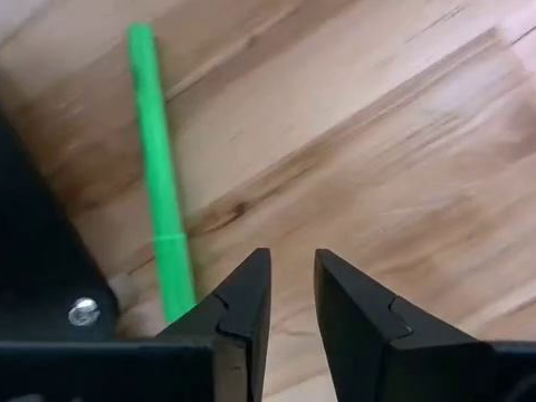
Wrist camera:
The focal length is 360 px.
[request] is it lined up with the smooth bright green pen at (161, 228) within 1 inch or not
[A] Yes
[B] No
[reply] B
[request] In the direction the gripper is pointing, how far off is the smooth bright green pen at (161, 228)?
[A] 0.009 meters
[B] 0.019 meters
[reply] B
